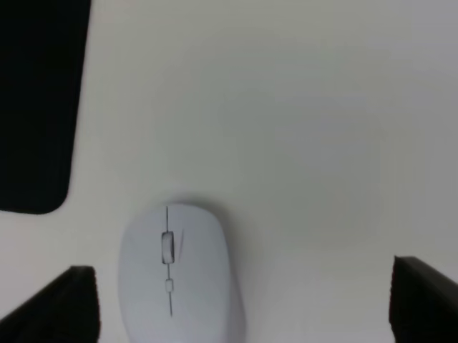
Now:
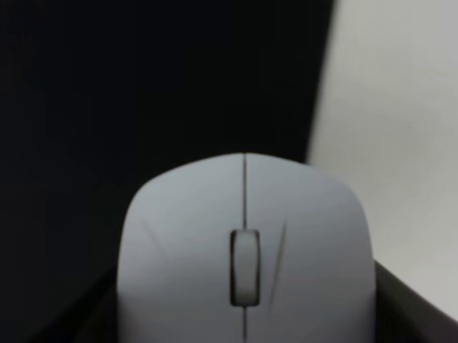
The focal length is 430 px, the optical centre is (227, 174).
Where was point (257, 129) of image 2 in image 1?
out of view
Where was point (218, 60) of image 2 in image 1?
out of view
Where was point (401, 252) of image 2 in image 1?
[160, 27]
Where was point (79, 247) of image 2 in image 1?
out of view
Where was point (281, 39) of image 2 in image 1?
out of view
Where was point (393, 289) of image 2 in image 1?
on the gripper
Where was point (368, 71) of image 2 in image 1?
out of view
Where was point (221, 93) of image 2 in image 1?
out of view
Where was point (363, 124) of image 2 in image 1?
out of view
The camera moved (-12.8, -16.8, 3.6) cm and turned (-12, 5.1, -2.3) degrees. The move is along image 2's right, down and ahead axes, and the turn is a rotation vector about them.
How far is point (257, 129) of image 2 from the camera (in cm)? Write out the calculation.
In image 1: out of view, so can't triangulate
Depth by eye ≈ 17.4 cm
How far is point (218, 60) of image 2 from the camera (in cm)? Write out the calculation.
In image 1: out of view, so can't triangulate
Depth by eye ≈ 16.9 cm
